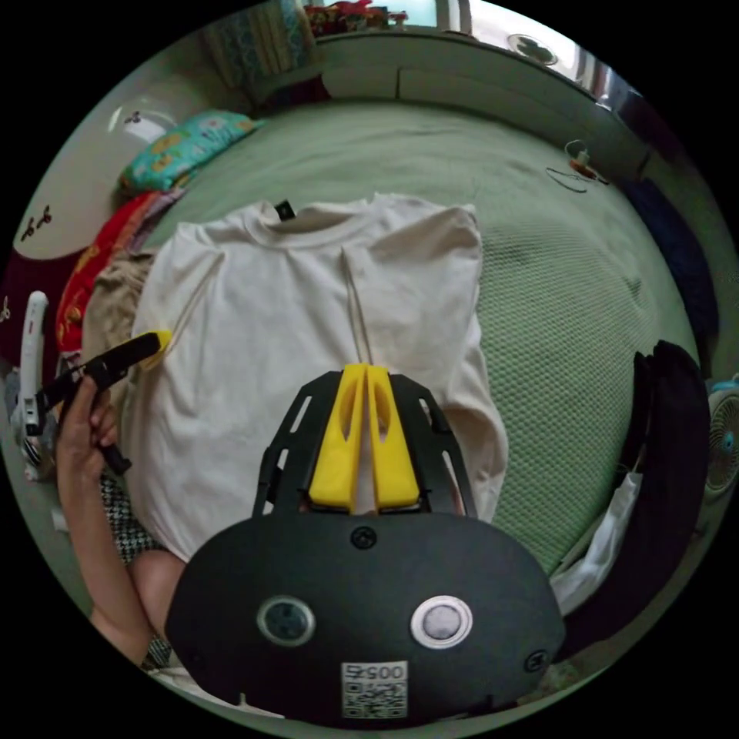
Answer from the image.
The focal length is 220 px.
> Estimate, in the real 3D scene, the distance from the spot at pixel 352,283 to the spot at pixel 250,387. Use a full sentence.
The estimated distance from the spot at pixel 250,387 to the spot at pixel 352,283 is 6 in.
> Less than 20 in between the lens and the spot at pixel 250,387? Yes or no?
Yes.
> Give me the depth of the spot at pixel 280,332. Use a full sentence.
As far as I can tell, the spot at pixel 280,332 is 8 in from the camera.
